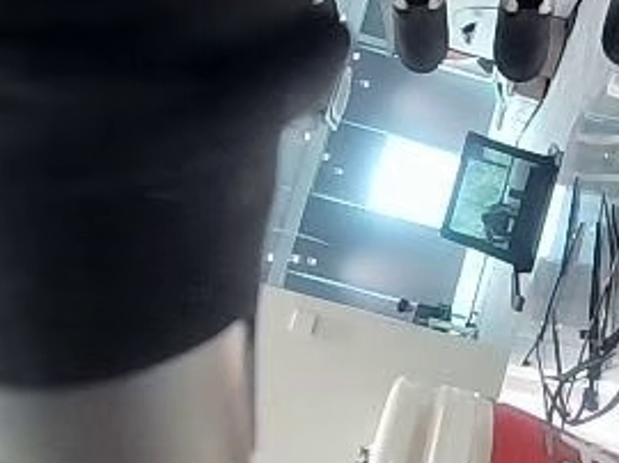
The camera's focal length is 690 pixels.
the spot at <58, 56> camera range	5.1 centimeters.
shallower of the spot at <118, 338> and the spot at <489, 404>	The spot at <118, 338>.
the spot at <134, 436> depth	6.8 centimeters.
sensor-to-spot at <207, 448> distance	7.3 centimeters.
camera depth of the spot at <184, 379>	6.8 centimeters.
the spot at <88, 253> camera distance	5.9 centimeters.
